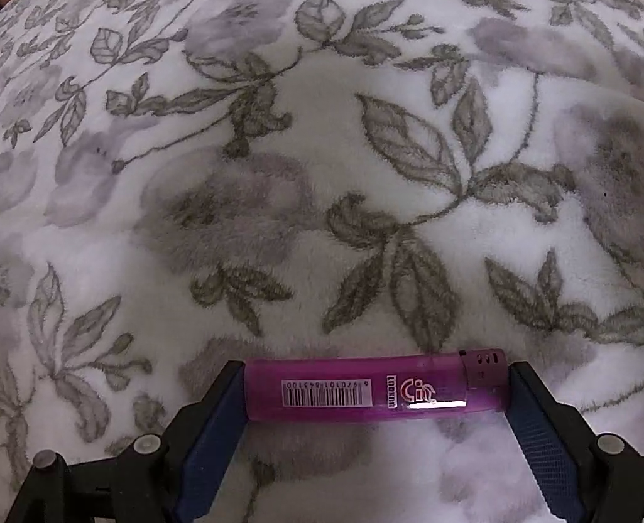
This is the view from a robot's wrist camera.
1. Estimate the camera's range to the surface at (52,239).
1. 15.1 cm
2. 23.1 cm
1
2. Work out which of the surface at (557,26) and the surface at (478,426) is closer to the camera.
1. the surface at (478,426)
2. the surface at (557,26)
1
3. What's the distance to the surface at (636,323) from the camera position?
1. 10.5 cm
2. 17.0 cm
1
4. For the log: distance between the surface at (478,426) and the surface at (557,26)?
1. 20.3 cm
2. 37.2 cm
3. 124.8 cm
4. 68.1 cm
1
